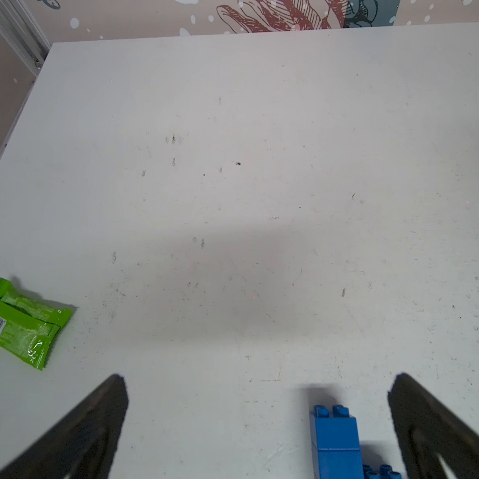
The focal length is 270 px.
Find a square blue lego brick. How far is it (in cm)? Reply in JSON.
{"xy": [333, 428], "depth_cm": 20.3}
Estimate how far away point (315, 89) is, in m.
0.395
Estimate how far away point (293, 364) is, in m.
0.249
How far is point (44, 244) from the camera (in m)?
0.308
